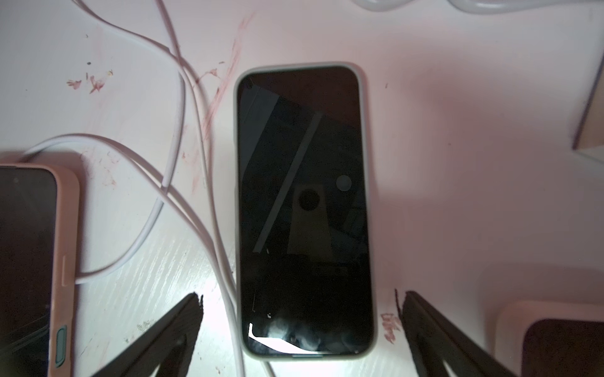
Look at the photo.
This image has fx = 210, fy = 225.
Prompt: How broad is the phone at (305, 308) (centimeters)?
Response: Roughly 7.3 centimeters

